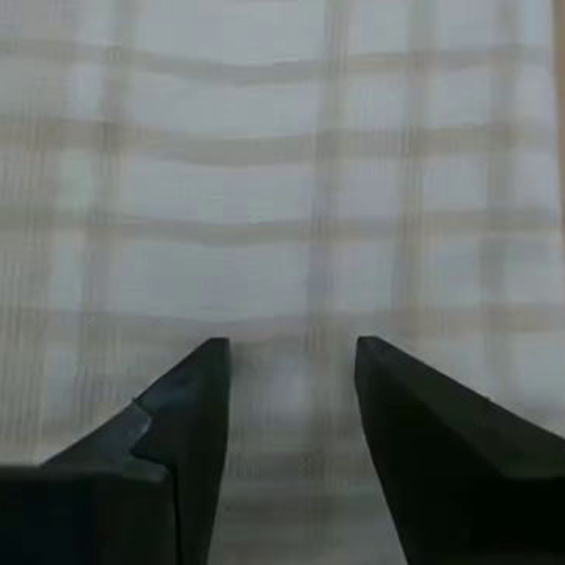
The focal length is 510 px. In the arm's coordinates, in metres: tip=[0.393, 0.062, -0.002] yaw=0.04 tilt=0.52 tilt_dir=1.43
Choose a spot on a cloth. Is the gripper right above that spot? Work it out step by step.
Cloth: at (76, 182)
Where the gripper would land: (291, 369)
Gap right in the picture ≈ -0.047 m
Gap up in the picture ≈ 0.040 m
Picture right, in the arm's axes = (cos(yaw), sin(yaw)) = (cos(0.04), sin(0.04)) = (0.999, 0.040)
Picture up, in the arm's axes = (-sin(yaw), cos(yaw)) = (-0.040, 0.999)
Move = gap right × picture right + gap up × picture up = -0.047 × (0.999, 0.040) + 0.040 × (-0.040, 0.999) = (-0.049, 0.038) m
Goal = tip + move = (0.393, 0.062) + (-0.049, 0.038) = (0.344, 0.100) m
Length of the move = √((-0.049)² + 0.038²) = 0.062 m
Lined up (within 0.02 m)? 0.062 ≥ 0.02, so no
